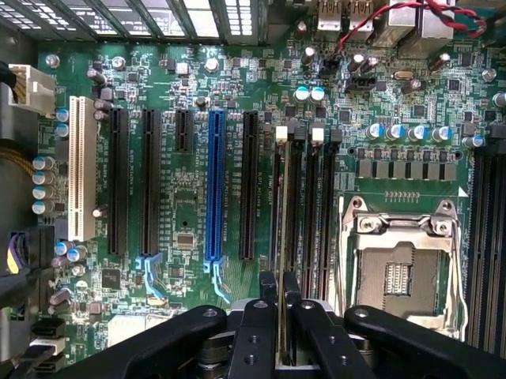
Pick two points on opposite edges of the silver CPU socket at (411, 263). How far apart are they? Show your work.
Actual size ≈ 7.7 cm
Edges: (337, 254), (461, 270)
Size in pixels = √((461 − 337)² + (270 − 254)²) = 125 px
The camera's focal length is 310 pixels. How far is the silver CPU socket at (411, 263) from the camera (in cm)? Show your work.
Distance from the camera = focal length × actual size / size in pixels = 310 × 7.7 / 125 = 19.1 cm
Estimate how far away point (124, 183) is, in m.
0.19
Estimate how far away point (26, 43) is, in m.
0.19
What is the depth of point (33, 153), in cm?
19.4
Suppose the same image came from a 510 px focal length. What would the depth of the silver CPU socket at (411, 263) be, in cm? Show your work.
Distance from the camera = focal length × actual size / size in pixels = 510 × 7.7 / 125 = 31.4 cm
